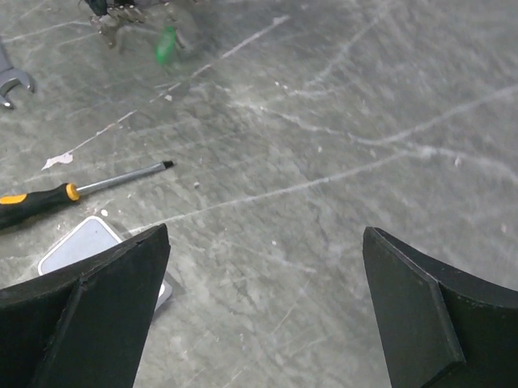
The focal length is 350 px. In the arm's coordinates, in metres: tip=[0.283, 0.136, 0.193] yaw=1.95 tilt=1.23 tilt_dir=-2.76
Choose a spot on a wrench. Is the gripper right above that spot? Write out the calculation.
Wrench: pixel (9, 76)
Where the gripper would land: (277, 284)
Offset right in the picture ~ -0.308 m
Offset up in the picture ~ 0.229 m
Picture right, in the arm's axes = (cos(yaw), sin(yaw)) = (cos(1.95), sin(1.95)) = (-0.370, 0.929)
Picture up, in the arm's axes = (-sin(yaw), cos(yaw)) = (-0.929, -0.370)
Move = offset right * picture right + offset up * picture up = -0.308 * (-0.370, 0.929) + 0.229 * (-0.929, -0.370) = (-0.099, -0.371) m
Goal = tip + move = (0.283, 0.136) + (-0.099, -0.371) = (0.184, -0.235) m
Distance to move = sqrt((-0.099)**2 + (-0.371)**2) = 0.384 m
Lined up (within 0.02 m)? 0.384 >= 0.02, so no
